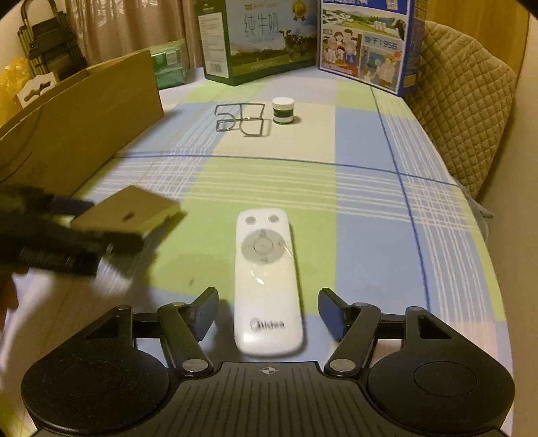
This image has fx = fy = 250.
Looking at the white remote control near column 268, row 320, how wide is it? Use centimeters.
4.1 cm

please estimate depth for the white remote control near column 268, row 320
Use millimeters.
146 mm

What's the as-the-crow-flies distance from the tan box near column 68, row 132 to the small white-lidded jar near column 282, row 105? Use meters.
0.288 m

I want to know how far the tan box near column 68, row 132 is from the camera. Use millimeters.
222 mm

